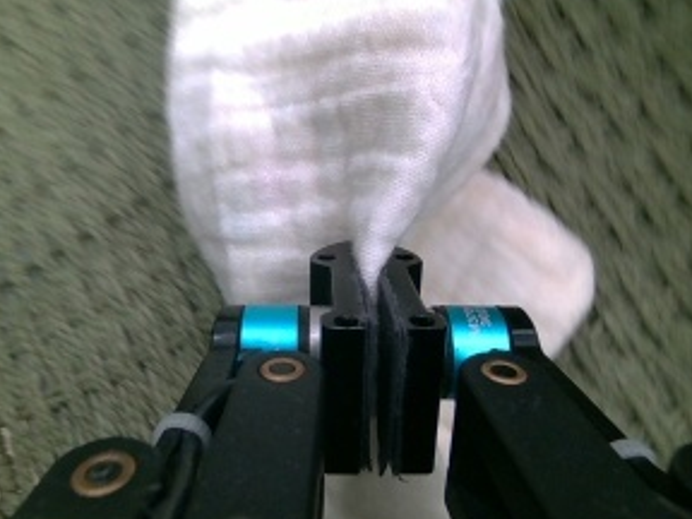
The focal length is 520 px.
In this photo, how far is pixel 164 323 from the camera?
147 mm

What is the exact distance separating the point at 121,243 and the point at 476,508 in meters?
0.12

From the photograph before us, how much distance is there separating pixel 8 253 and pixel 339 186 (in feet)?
0.36

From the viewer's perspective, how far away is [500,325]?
8.4 centimetres

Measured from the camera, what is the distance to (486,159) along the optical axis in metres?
0.14

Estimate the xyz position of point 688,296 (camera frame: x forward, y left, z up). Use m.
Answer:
(0.138, -0.087, -0.010)

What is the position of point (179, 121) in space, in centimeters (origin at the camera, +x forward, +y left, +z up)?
(13.4, 4.4, 3.6)

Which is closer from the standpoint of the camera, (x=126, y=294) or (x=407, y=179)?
(x=407, y=179)

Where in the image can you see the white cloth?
(330, 128)

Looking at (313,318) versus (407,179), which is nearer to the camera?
(313,318)

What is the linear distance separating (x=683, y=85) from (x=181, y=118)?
0.13 m

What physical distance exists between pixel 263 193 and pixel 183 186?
0.03 m

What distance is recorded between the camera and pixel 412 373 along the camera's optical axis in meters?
0.08

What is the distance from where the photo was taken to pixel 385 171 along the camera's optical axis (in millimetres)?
111

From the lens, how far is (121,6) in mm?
155

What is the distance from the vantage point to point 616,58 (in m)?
0.14

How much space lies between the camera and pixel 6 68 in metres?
0.16
